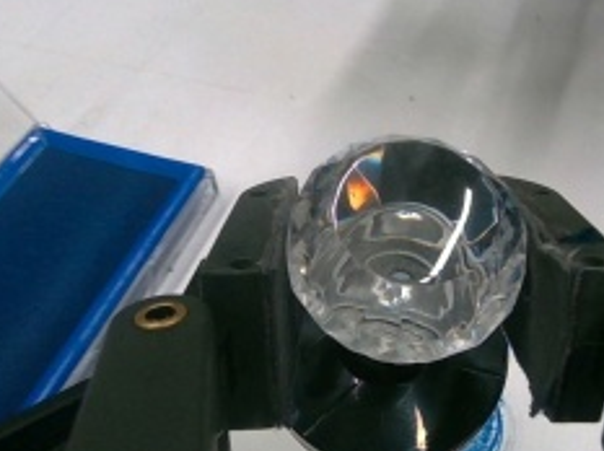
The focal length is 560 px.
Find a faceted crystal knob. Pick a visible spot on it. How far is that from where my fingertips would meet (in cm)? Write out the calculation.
Where the fingertips would meet: pixel (391, 237), depth ≈ 10.8 cm
Faceted crystal knob: pixel (405, 247), depth ≈ 7.6 cm
Forward = object depth - fingertip depth = 7.6 - 10.8 = -3.2 cm
Right of the fingertips ≈ 0.1 cm
Down from the fingertips ≈ 0.3 cm
Distance = sqrt(forward^2 + right^2 + down^2) = sqrt((-3.2)^2 + 0.1^2 + 0.3^2) = 3.2 cm
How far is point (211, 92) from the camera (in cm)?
28.0
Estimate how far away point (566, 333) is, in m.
0.071
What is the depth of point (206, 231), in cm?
22.9
